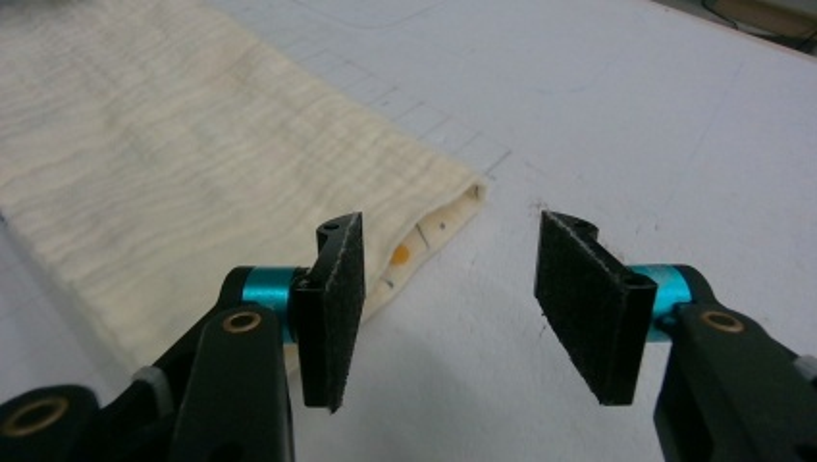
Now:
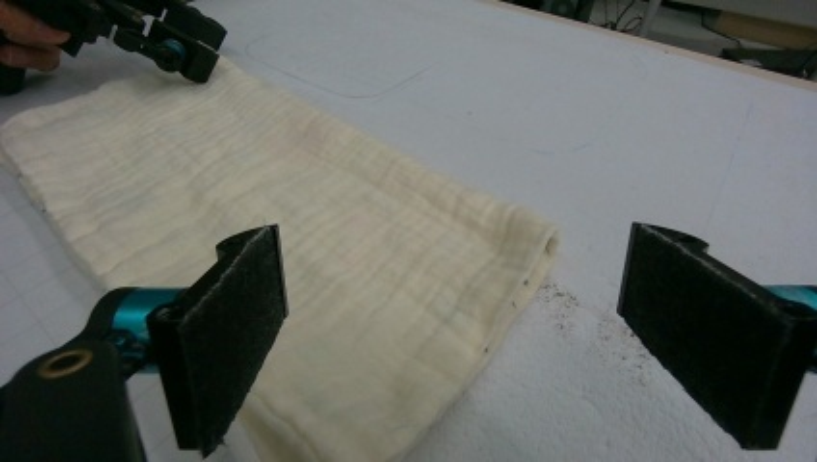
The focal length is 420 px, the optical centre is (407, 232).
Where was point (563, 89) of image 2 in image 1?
[565, 37]
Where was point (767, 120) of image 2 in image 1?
[754, 81]
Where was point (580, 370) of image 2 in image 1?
hidden
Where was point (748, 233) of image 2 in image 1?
[723, 177]
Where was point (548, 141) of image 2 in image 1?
[547, 83]
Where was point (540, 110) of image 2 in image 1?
[541, 55]
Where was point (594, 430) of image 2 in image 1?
hidden
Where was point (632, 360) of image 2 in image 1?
hidden
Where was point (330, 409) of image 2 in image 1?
hidden
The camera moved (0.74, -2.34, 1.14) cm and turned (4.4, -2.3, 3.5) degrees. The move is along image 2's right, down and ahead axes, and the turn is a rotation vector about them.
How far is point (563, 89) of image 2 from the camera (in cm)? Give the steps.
In image 1: (565, 37)
Lens distortion: small
With the camera's turn undone = (565, 37) rotated by (-4.4, 2.3, -3.5) degrees = (568, 63)
Disparity in y = 63 − 89 = -26 px
Pixels from centre = 63 − 232 = -169 px
Depth = (focal length × move down − pixels from centre × move ahead) ÷ disparity = (420 × (-2.34) − (-169) × 1.14) ÷ (-26) = (-982.8 − (-192.66)) ÷ (-26) = -790.14 ÷ (-26) = 30.4 cm
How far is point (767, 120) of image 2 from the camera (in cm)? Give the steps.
In image 1: (754, 81)
Lens distortion: small
With the camera's turn undone = (754, 81) rotated by (-4.4, 2.3, -3.5) degrees = (764, 91)
Disparity in y = 91 − 120 = -29 px
Pixels from centre = 91 − 232 = -141 px
Depth = (focal length × move down − pixels from centre × move ahead) ÷ disparity = (420 × (-2.34) − (-141) × 1.14) ÷ (-29) = (-982.8 − (-160.74)) ÷ (-29) = -822.06 ÷ (-29) = 28.3 cm
